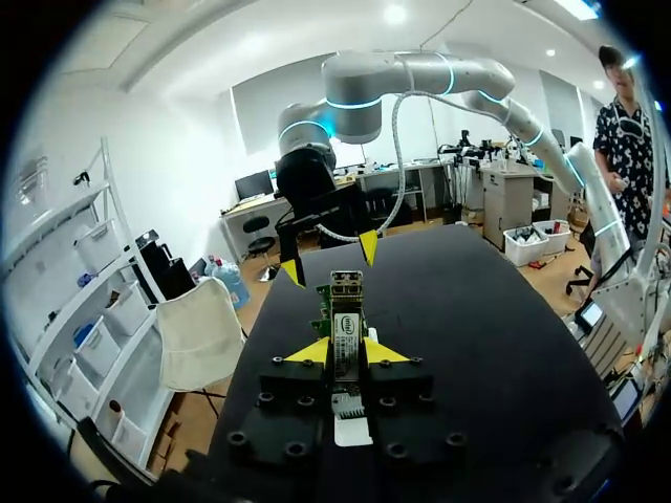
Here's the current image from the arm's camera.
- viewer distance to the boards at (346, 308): 10.3 cm
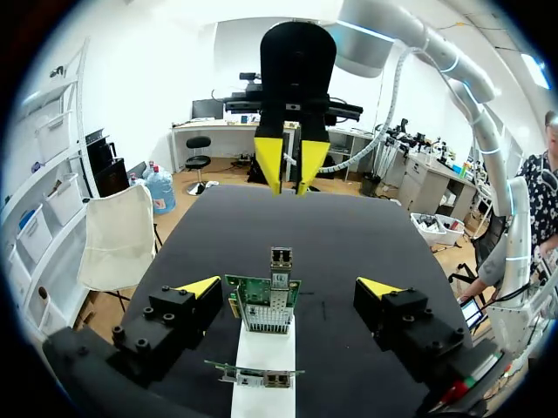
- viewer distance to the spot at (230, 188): 57.8 cm
